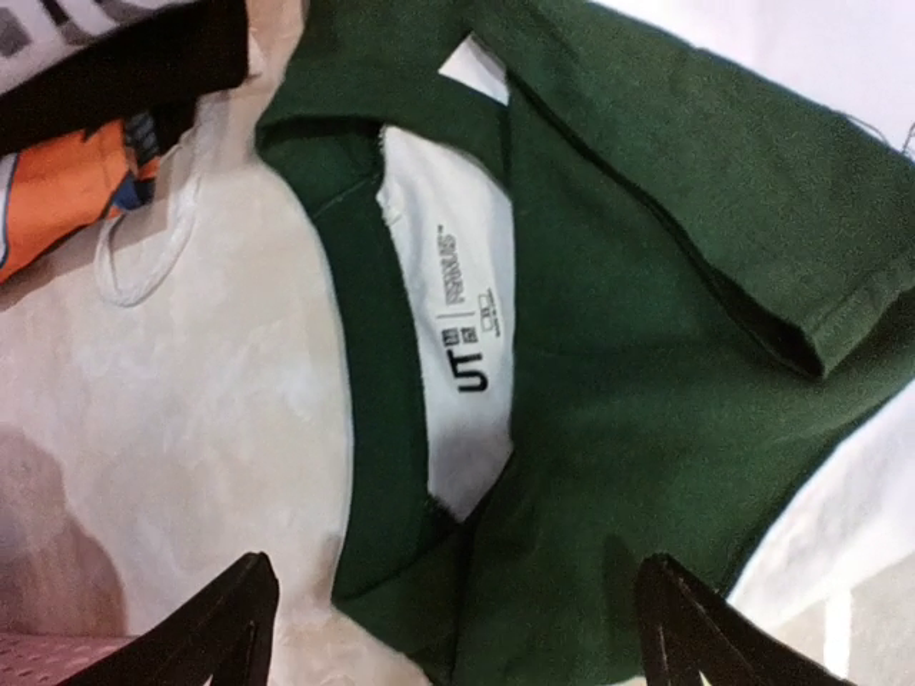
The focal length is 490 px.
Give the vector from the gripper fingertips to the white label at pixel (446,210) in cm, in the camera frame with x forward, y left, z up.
6.3, 0.3, 9.4
